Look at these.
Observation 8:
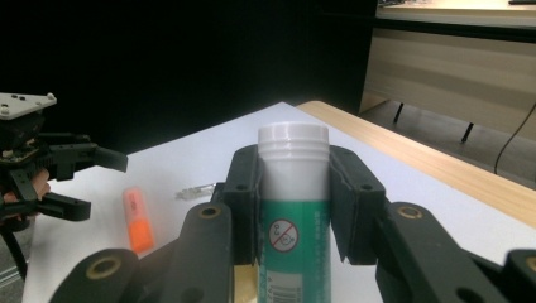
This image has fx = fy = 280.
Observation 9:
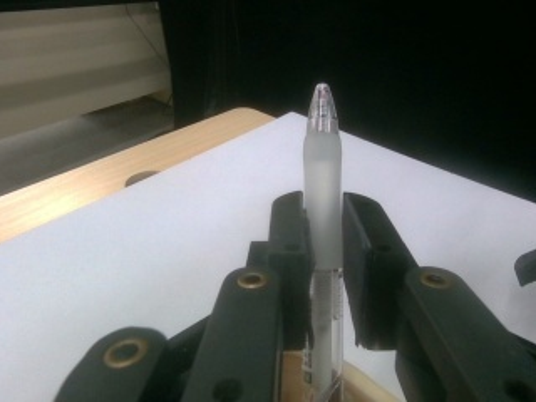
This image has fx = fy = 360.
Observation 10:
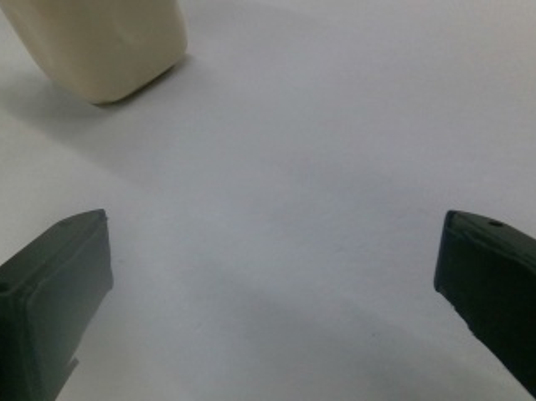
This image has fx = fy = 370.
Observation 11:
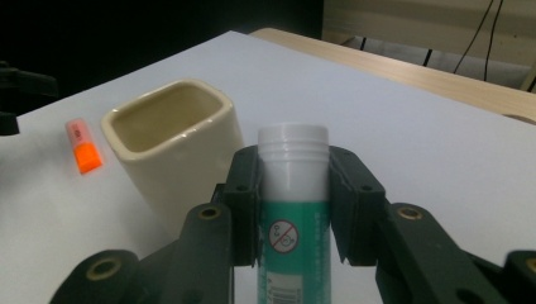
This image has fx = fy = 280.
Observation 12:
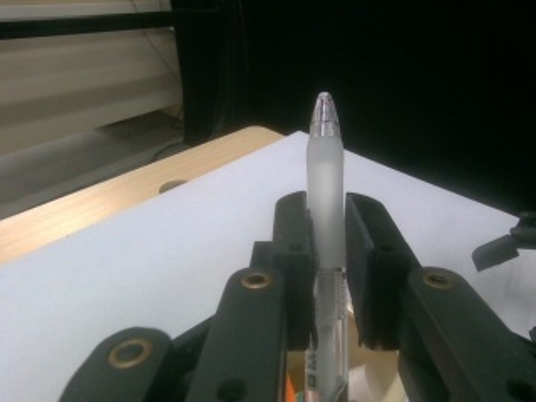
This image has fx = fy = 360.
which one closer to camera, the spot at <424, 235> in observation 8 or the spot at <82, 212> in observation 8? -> the spot at <424, 235> in observation 8
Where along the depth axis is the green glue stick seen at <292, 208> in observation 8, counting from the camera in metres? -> about 0.087 meters
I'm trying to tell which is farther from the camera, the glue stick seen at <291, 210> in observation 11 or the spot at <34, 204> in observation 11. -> the spot at <34, 204> in observation 11
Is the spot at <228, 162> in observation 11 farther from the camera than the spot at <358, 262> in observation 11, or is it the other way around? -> the spot at <228, 162> in observation 11
